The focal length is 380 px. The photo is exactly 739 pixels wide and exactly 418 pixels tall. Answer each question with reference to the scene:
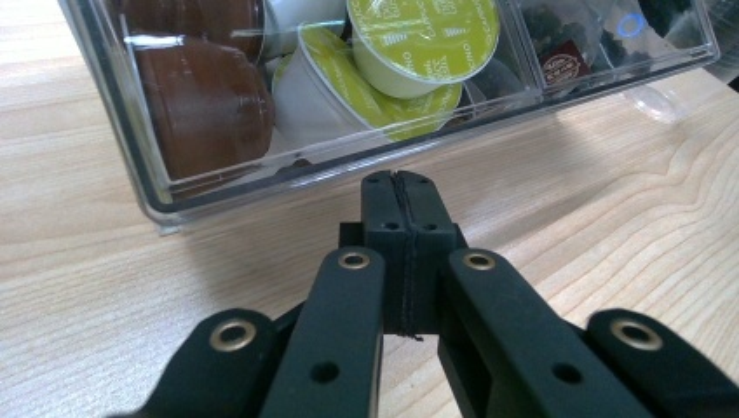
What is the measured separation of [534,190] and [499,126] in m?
0.11

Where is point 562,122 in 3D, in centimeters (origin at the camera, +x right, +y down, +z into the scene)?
(13.5, -6.1, 26.4)

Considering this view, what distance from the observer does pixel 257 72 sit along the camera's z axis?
0.365 ft

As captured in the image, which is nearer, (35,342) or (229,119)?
(229,119)

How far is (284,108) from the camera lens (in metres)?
0.12

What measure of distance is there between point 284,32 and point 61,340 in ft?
0.44

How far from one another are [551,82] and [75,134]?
22.4 centimetres

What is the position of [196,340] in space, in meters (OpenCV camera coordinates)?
(-0.027, 0.021, 0.059)

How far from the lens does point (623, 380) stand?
0.05 meters

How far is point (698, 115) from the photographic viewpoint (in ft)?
1.02

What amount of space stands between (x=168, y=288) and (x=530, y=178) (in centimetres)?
19.9

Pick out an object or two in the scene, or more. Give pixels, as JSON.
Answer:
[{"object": "clear plastic drawer", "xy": [131, 105]}]

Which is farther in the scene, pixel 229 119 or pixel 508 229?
pixel 508 229

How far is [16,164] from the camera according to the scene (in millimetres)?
163

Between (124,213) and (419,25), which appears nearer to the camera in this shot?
(419,25)

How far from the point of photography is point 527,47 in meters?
0.17

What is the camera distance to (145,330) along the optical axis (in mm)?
139

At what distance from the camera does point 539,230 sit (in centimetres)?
20.5
